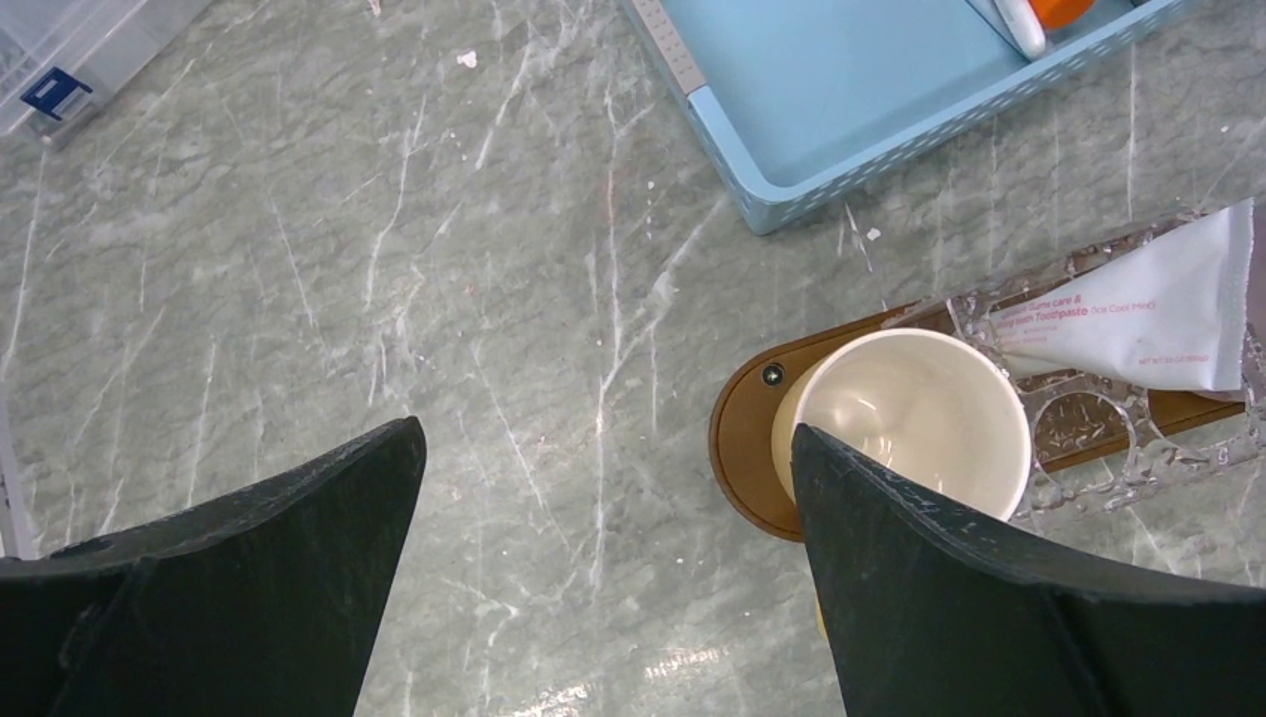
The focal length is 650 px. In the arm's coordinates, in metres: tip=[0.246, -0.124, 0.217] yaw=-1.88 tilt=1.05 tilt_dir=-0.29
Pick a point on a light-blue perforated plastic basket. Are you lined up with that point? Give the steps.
Light-blue perforated plastic basket: at (824, 85)
Spot straight below the gripper: (632, 456)
Offset right in the picture ≈ 0.108 m
Offset up in the picture ≈ 0.211 m
Picture right, in the arm's axes = (cos(yaw), sin(yaw)) = (cos(-1.88), sin(-1.88)) = (-0.304, -0.953)
Picture up, in the arm's axes = (-sin(yaw), cos(yaw)) = (0.953, -0.304)
Move = offset right × picture right + offset up × picture up = 0.108 × (-0.304, -0.953) + 0.211 × (0.953, -0.304) = (0.168, -0.167) m
Target = tip + move = (0.246, -0.124) + (0.168, -0.167) = (0.414, -0.291) m
Distance to move = √(0.168² + (-0.167)²) = 0.237 m
Lined up (within 0.02 m)? 0.237 ≥ 0.02, so no
